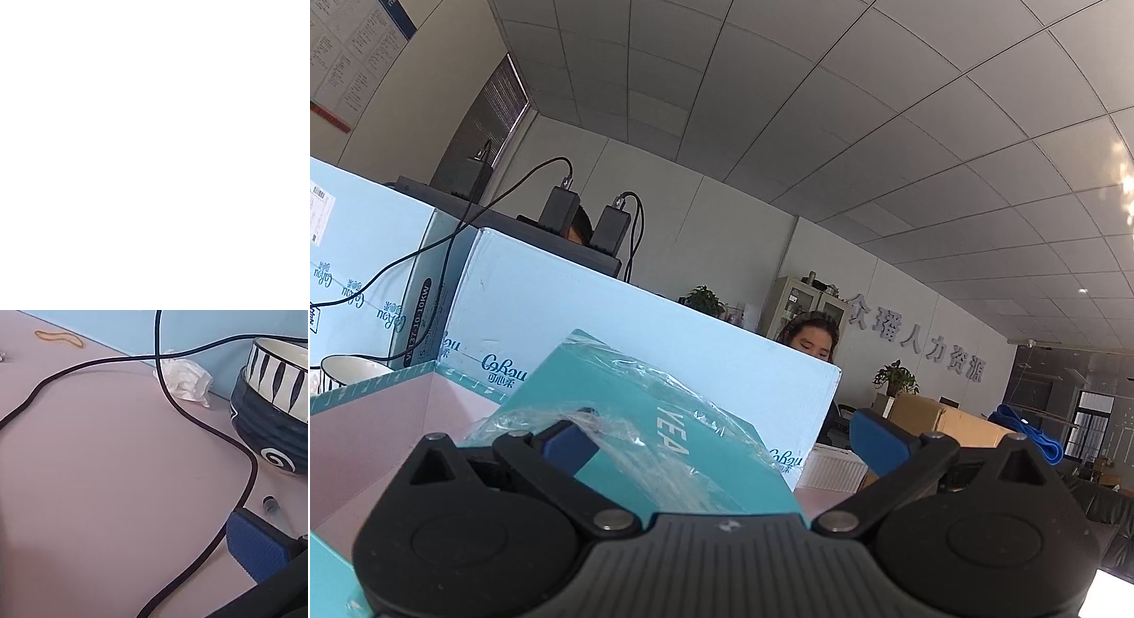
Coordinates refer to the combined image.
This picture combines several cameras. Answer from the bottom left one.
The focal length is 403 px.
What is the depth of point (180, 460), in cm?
25.1
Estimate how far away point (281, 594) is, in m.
0.068
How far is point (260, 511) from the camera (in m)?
0.220
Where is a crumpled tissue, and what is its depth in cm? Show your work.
Position in the image: (187, 380)
Opposite edges: (162, 375), (210, 387)
Size in pixels = √((210 - 162)² + (387 - 375)²) = 49 px
Real size ≈ 4.1 cm
Distance = focal length × real size / size in pixels = 403 × 4.1 / 49 = 33.7 cm
